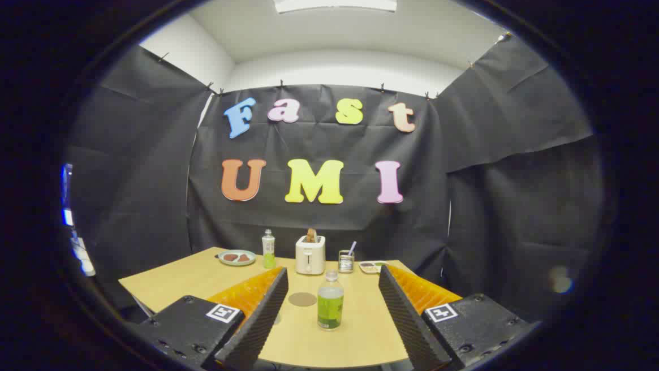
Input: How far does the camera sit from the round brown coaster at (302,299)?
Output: 48.6 centimeters.
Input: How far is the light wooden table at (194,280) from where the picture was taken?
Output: Roughly 45.1 centimeters.
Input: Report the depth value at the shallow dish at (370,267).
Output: Looks like 79.9 centimeters.
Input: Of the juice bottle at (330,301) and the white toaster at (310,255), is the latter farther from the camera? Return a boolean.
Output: true
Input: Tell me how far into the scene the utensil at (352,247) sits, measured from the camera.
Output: Roughly 87.3 centimeters.
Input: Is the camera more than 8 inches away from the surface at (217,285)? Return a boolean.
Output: true
